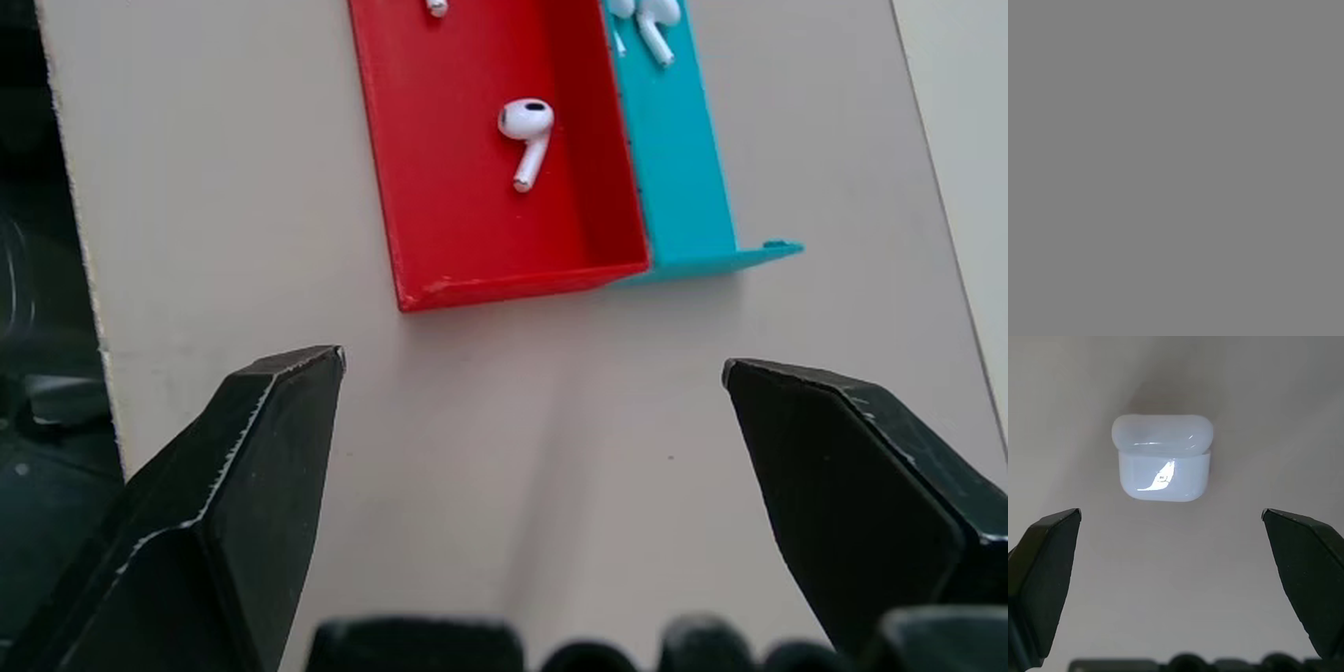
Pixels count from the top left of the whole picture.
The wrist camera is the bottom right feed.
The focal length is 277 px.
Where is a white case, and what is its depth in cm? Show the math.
Location: (1161, 466)
Edges: (1119, 457), (1210, 458)
Apparent size = sqrt((1210 - 1119)^2 + (458 - 457)^2) = 91 px
Physical size ≈ 4.5 cm
Depth = focal length * physical size / apparent size = 277 * 4.5 / 91 = 13.7 cm
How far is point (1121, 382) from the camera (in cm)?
14.2
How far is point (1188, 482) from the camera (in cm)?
13.6
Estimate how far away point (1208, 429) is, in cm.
12.3
